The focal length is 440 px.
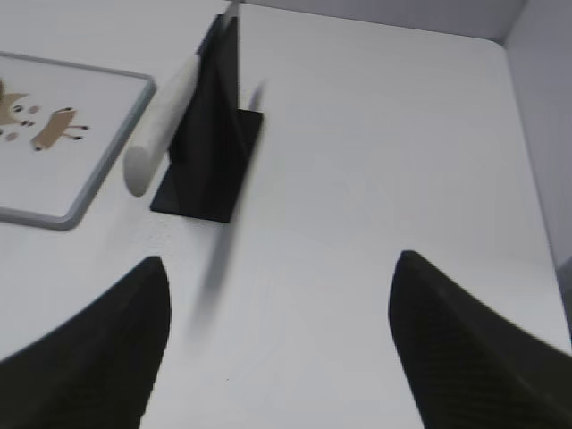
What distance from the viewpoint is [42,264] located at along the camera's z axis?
37.8 cm

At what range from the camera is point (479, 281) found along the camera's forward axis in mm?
395

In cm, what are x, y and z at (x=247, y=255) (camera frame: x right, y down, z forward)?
(-3.7, 5.2, 39.6)

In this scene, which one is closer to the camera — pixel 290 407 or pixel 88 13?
pixel 290 407

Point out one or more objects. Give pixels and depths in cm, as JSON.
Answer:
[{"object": "wall", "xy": [545, 107], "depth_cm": 48.5}]

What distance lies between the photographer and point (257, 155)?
47.0 cm

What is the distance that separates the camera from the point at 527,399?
0.06 m

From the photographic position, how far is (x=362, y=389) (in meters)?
0.33

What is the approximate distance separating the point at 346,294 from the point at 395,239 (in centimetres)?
7.7

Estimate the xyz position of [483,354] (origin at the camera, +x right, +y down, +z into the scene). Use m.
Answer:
(0.032, 0.026, 0.073)

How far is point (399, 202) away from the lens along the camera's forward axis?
44.3cm

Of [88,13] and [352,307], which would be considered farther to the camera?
[88,13]

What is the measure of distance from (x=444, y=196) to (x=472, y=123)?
12.5 cm

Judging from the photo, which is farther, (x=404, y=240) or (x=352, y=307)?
(x=404, y=240)

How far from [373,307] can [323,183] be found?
138 mm

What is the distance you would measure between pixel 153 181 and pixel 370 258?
226 millimetres

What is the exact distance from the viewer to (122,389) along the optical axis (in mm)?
87

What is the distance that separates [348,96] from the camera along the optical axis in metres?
0.54
